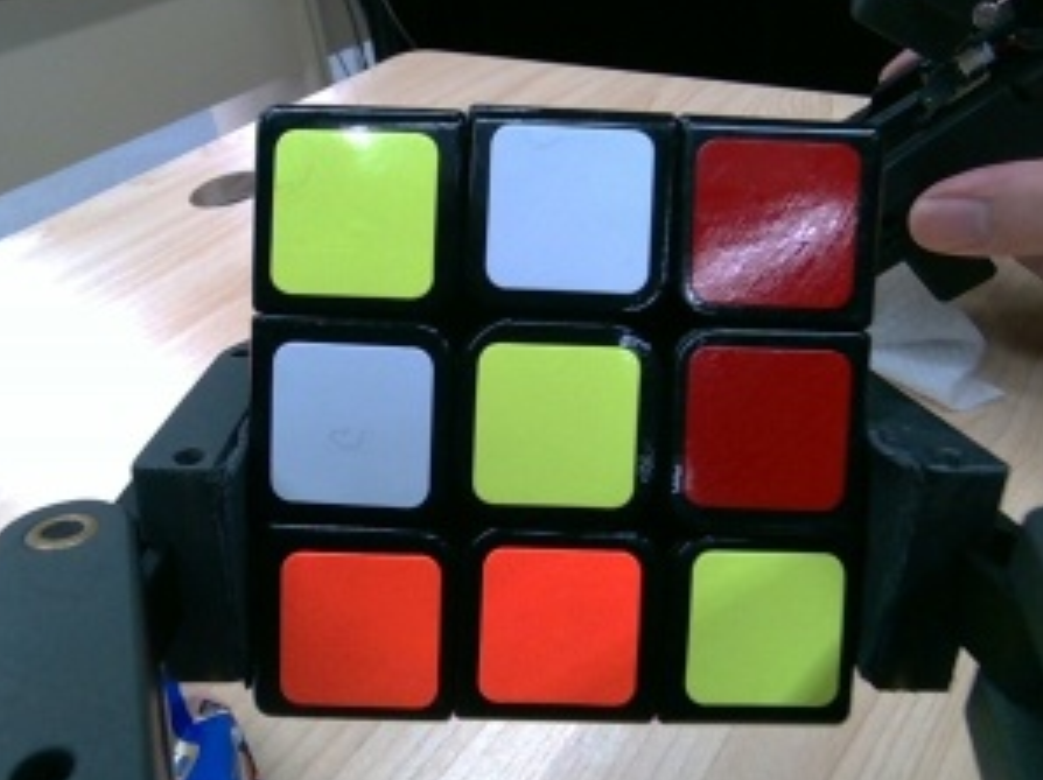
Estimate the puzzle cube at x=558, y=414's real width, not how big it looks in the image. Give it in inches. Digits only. 2.4
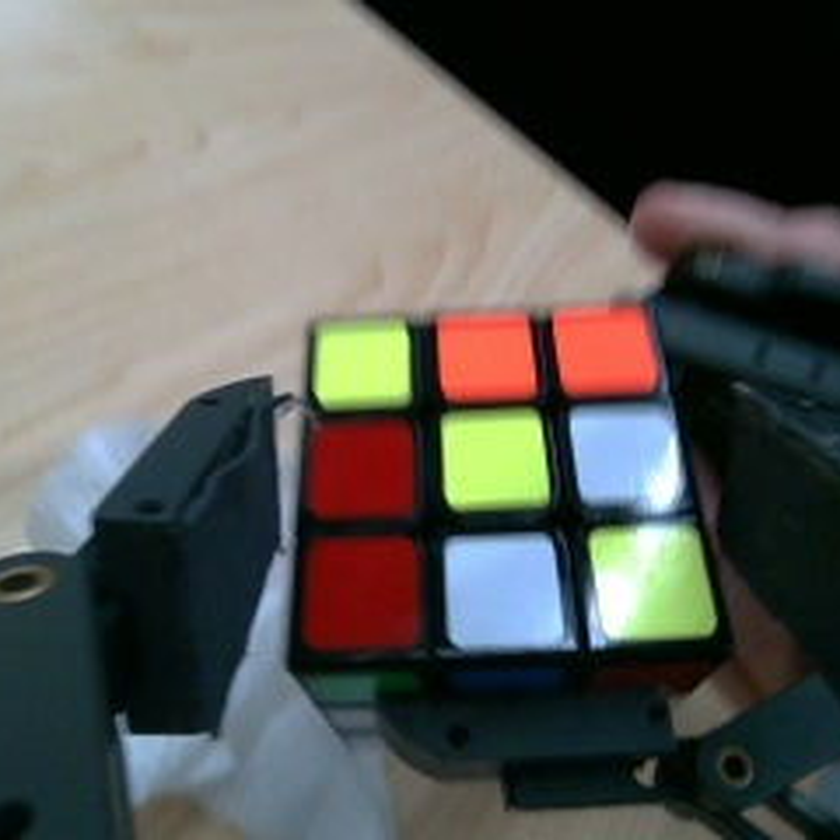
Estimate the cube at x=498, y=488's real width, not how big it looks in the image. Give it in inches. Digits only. 2.1
